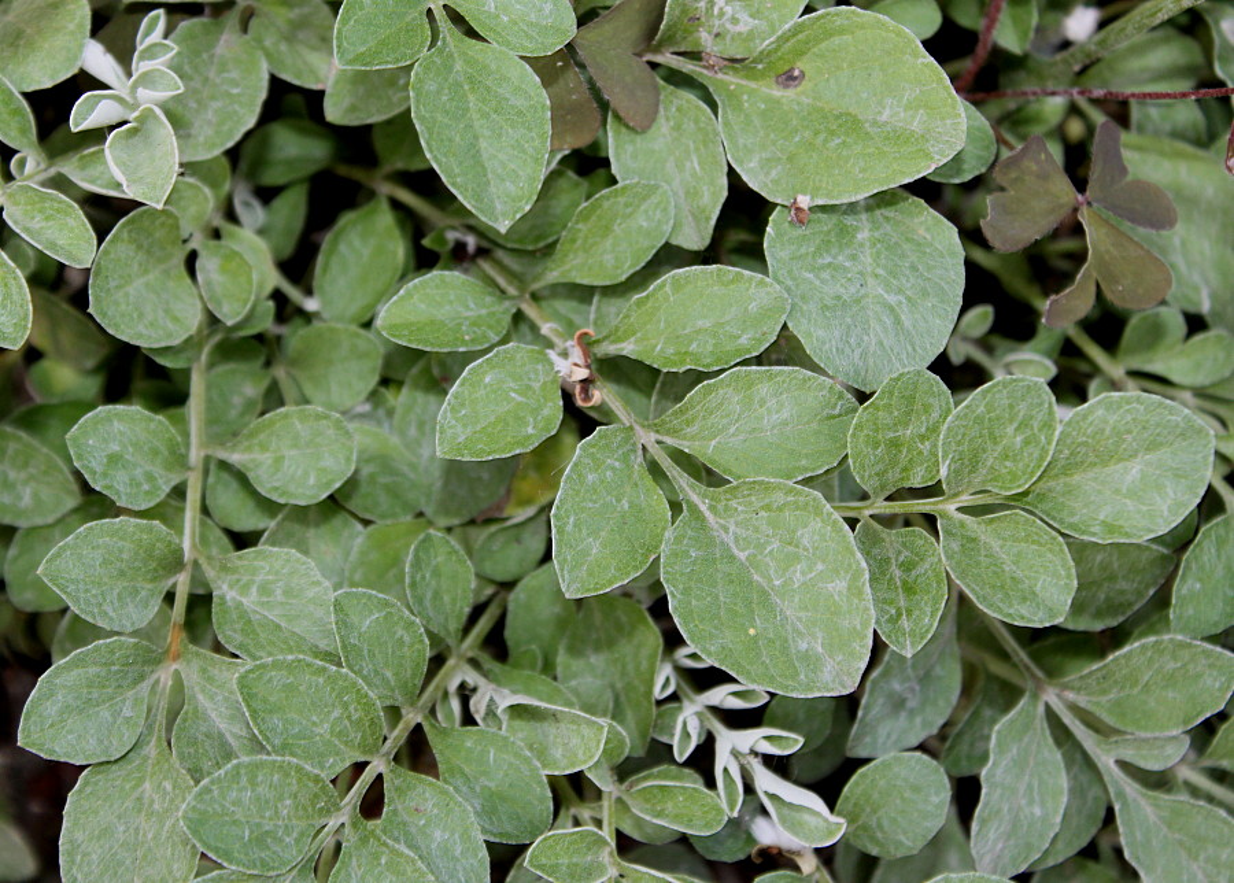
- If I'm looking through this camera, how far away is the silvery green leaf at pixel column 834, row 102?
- Approximately 215 mm.
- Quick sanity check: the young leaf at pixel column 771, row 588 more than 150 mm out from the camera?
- Yes.
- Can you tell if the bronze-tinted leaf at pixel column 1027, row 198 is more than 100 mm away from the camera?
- Yes.
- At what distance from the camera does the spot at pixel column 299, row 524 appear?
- Approximately 234 mm.
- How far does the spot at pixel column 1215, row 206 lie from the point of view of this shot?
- Approximately 254 mm.
